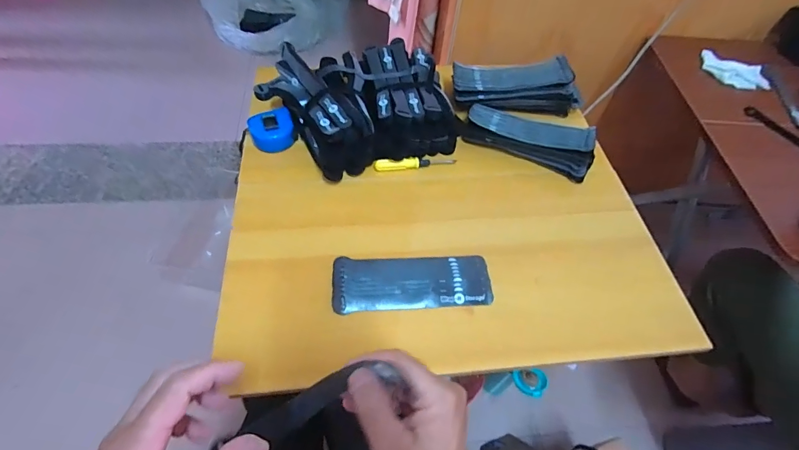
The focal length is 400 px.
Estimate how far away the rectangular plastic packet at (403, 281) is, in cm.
52.0
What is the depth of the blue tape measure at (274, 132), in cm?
63.7
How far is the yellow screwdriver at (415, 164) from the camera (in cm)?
63.2
